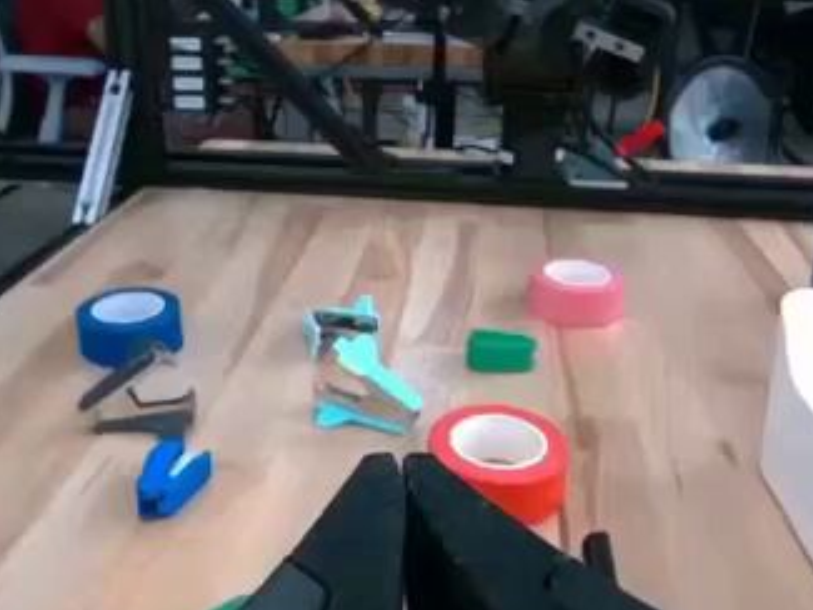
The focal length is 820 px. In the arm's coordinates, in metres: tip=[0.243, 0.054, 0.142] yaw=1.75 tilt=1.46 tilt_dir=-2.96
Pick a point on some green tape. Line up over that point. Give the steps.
Green tape: pixel (501, 351)
Spot straight below the gripper: below the picture
Gap right in the picture ≈ 0.076 m
Gap up in the picture ≈ 0.326 m
Picture right, in the arm's axes = (cos(yaw), sin(yaw)) = (cos(1.75), sin(1.75)) = (-0.178, 0.984)
Picture up, in the arm's axes = (-sin(yaw), cos(yaw)) = (-0.984, -0.178)
Move = gap right × picture right + gap up × picture up = 0.076 × (-0.178, 0.984) + 0.326 × (-0.984, -0.178) = (-0.334, 0.017) m
Goal = tip + move = (0.243, 0.054) + (-0.334, 0.017) = (-0.091, 0.071) m
Distance to move = √((-0.334)² + 0.017²) = 0.334 m
Lined up already (within 0.02 m)? 0.334 ≥ 0.02, so no
